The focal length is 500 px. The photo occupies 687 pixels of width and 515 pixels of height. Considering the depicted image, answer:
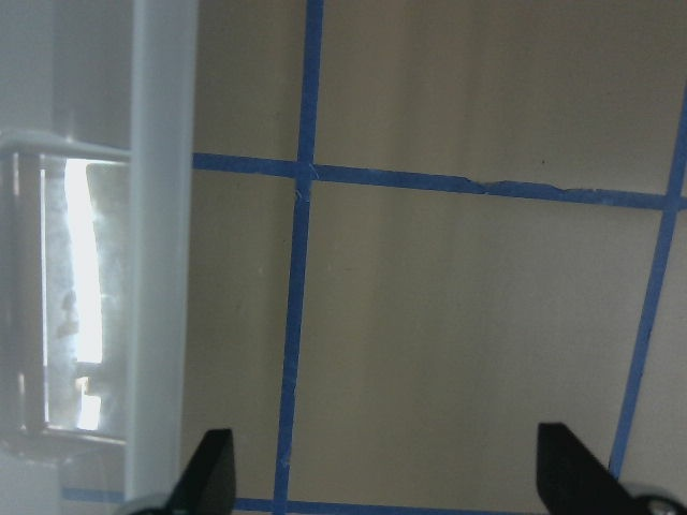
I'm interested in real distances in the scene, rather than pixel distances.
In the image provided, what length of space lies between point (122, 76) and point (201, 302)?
0.15 m

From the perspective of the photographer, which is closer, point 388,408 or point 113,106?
point 113,106

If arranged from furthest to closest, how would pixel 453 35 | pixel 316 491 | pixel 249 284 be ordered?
1. pixel 316 491
2. pixel 249 284
3. pixel 453 35

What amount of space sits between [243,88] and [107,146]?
91 mm

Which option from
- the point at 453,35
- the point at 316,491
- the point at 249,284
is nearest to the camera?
the point at 453,35

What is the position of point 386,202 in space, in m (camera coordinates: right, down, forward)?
(0.026, -0.035, 0.320)

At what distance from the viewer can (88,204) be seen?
0.32m

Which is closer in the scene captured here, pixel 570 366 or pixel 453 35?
pixel 453 35

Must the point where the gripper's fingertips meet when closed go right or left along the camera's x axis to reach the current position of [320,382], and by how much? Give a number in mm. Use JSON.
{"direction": "left", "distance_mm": 29}

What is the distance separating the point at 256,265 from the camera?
1.071 ft

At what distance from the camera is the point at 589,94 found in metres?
0.31

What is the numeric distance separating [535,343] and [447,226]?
10.3cm

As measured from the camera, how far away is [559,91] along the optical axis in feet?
1.01

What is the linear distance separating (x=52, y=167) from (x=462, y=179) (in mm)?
257

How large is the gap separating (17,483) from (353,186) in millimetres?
320

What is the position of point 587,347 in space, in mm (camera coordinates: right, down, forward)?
(167, 62, 344)

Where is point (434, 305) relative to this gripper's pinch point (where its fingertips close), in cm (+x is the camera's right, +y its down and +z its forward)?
(4.7, -2.6, 17.5)

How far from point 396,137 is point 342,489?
0.824 ft

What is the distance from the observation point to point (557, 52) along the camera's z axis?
0.30 meters

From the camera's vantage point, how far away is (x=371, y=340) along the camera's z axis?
1.112 ft

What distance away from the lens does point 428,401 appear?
34.9 cm

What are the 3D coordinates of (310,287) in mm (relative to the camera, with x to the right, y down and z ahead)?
(-23, 20, 330)

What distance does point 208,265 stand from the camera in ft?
1.07

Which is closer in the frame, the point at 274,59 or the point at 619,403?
the point at 274,59

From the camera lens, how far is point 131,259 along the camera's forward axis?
0.32 m

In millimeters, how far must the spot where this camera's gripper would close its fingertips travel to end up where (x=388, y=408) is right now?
196

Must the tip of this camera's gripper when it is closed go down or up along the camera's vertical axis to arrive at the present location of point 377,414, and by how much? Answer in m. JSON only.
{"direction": "down", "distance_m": 0.053}
